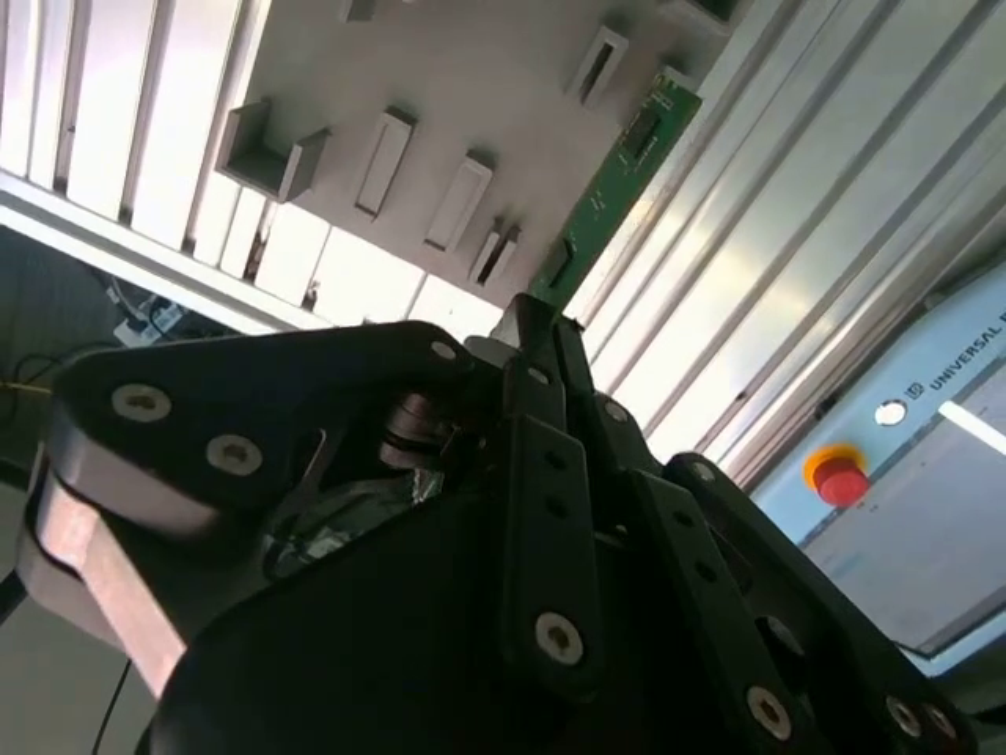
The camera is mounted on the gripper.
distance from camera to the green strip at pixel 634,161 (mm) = 164
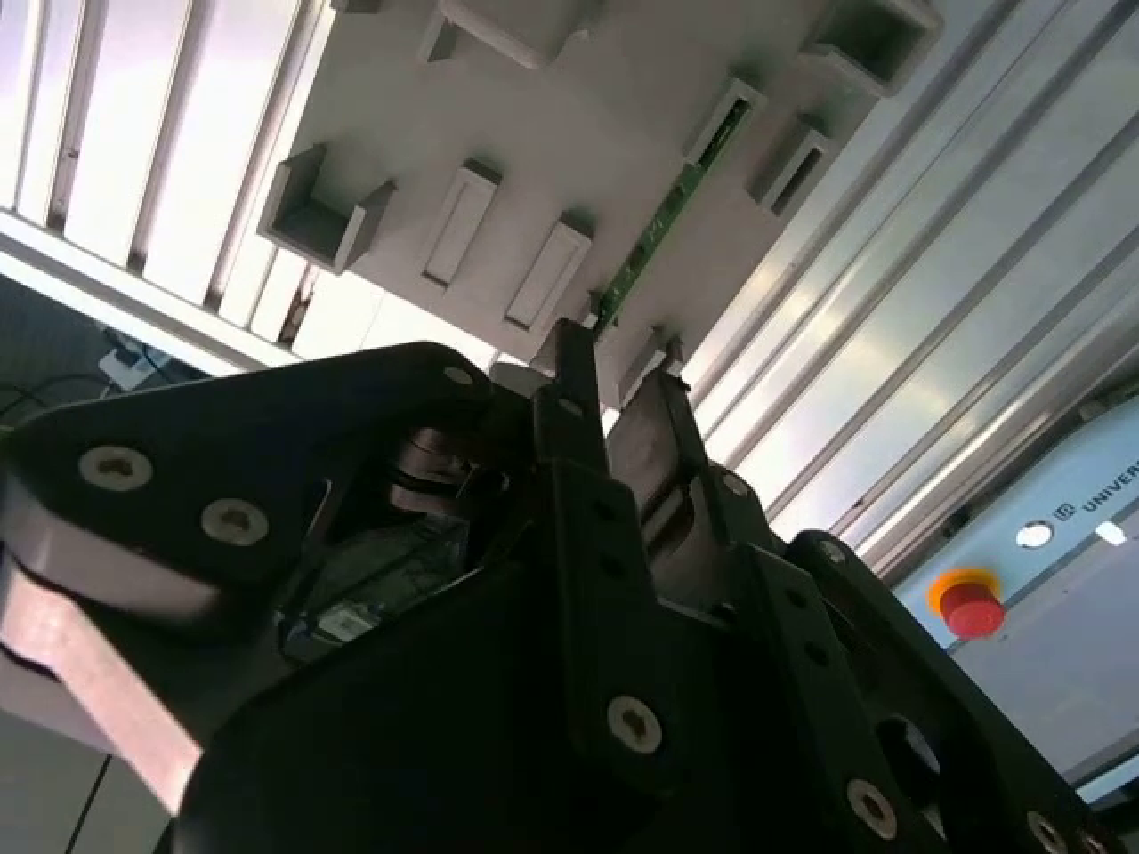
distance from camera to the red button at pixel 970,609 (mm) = 363
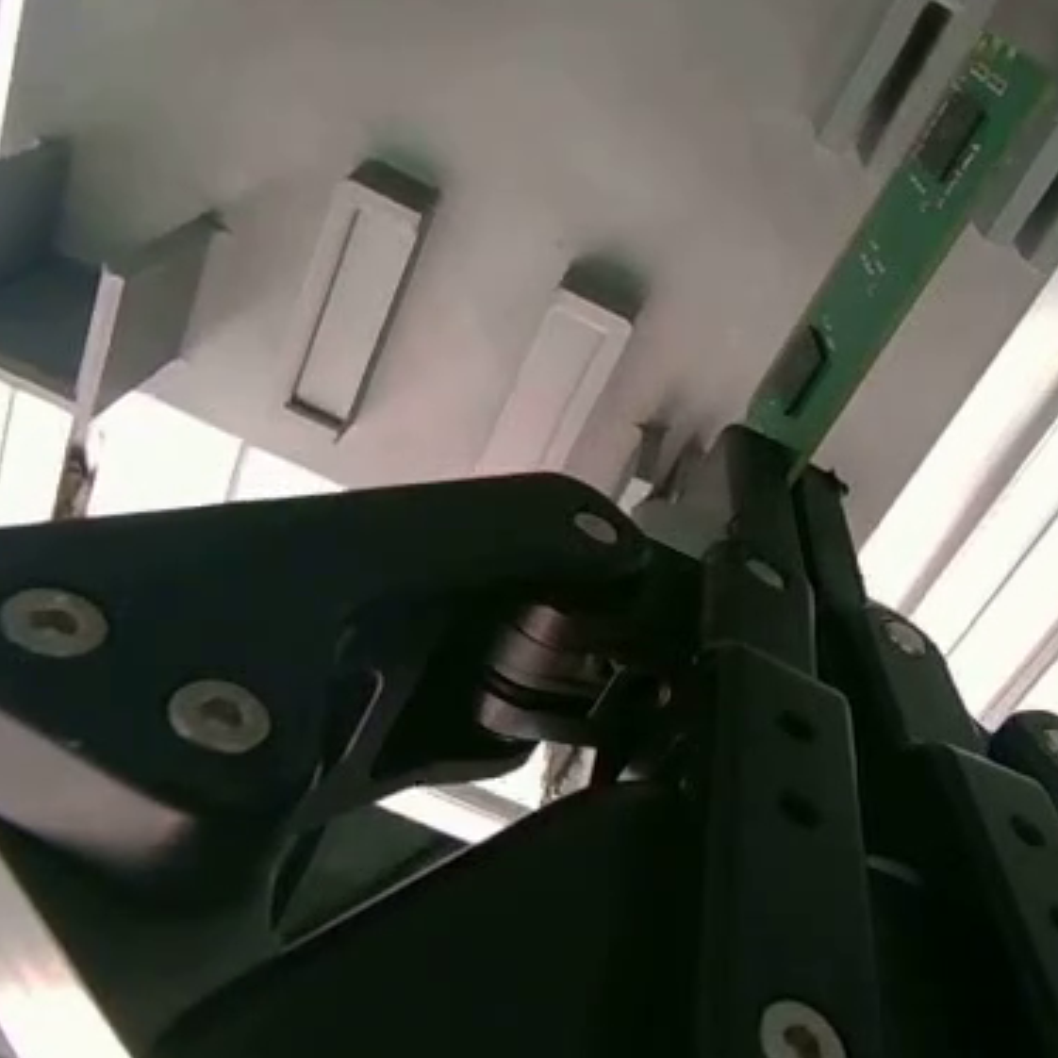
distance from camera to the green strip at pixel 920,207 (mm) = 164
